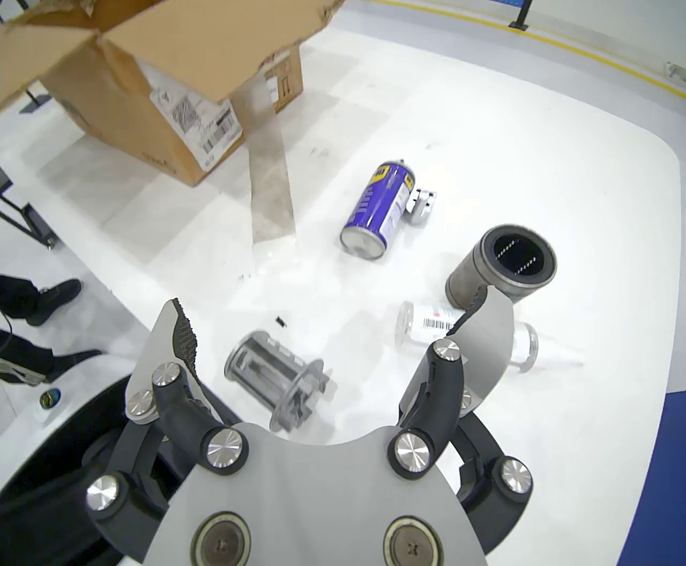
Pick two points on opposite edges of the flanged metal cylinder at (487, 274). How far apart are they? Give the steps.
Actual size ≈ 8.4 cm
Edge pixels: (447, 298), (545, 241)
Size in pixels = √((545 - 447)² + (298 - 241)²) = 113 px
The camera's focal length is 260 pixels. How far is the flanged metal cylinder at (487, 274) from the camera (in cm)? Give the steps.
Distance from the camera = focal length · actual size / size in pixels = 260 · 8.4 / 113 = 19.3 cm
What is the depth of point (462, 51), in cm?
170.9
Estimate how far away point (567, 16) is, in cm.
162.6
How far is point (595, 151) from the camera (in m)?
0.305
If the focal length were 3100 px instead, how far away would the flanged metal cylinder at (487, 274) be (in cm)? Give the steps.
Distance from the camera = focal length · actual size / size in pixels = 3100 · 8.4 / 113 = 230.4 cm
